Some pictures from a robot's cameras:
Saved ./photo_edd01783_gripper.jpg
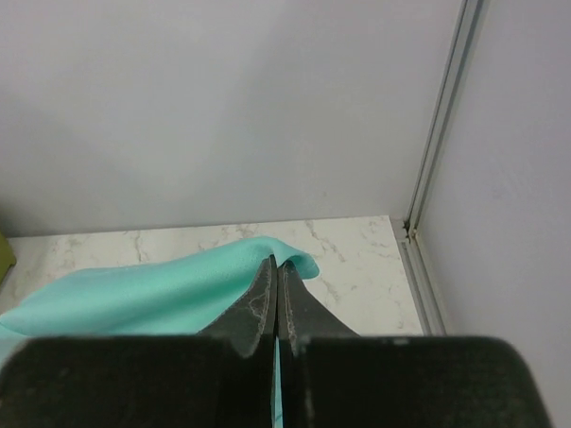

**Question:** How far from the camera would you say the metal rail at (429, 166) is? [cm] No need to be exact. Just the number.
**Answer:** 77

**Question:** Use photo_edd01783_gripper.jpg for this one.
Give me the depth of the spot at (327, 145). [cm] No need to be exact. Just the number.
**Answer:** 76

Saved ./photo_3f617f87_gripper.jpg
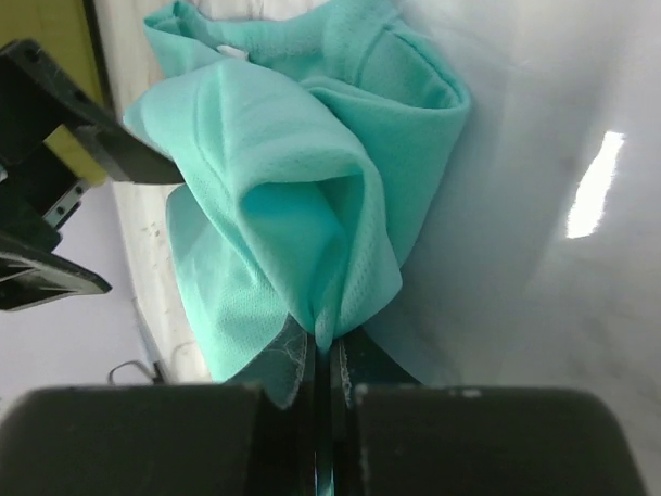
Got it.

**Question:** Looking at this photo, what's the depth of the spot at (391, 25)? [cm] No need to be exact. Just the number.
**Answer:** 12

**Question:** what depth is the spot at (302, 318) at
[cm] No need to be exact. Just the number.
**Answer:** 11

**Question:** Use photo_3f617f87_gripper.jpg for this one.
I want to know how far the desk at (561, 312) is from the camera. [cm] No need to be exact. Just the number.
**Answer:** 9

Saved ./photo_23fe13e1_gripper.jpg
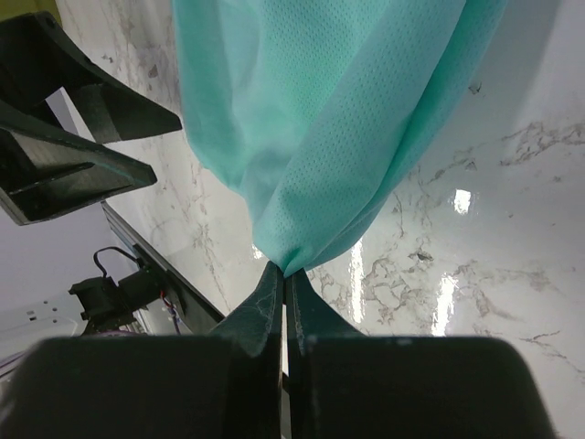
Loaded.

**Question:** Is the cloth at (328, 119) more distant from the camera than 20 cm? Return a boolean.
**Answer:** false

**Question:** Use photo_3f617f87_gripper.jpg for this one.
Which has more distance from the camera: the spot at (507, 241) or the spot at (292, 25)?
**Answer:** spot at (292, 25)

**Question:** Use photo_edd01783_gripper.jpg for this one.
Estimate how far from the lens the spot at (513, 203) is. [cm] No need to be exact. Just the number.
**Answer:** 51

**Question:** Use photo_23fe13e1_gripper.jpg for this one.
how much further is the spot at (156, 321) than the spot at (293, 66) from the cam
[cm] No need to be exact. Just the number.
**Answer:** 65

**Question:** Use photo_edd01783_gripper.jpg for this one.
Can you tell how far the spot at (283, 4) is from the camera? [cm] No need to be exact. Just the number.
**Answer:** 57

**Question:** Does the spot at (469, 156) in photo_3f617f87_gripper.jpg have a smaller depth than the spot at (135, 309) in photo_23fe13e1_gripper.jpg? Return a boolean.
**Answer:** true

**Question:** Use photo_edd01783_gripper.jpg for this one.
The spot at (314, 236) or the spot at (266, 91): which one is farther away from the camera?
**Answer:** spot at (314, 236)

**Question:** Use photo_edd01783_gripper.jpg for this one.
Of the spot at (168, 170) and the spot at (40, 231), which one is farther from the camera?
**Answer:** spot at (40, 231)

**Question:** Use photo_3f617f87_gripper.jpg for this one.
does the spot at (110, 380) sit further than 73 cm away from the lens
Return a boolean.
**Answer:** true

